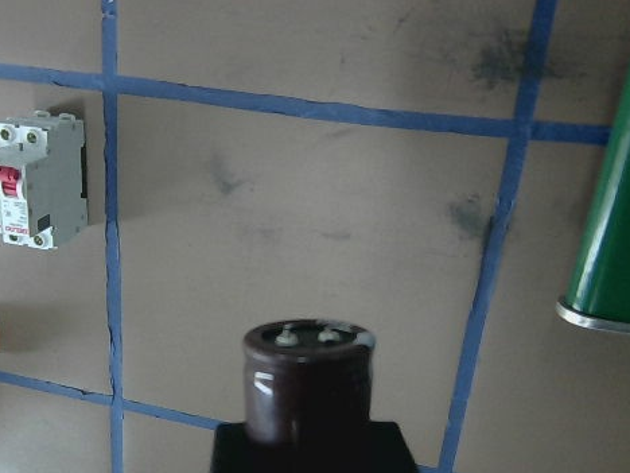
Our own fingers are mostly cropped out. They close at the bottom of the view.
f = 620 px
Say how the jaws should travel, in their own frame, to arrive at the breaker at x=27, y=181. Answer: left: 14.1 centimetres, up: 6.9 centimetres, forward: 19.7 centimetres
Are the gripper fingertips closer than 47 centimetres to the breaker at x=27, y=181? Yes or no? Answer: yes
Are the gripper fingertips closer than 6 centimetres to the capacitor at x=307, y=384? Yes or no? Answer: yes
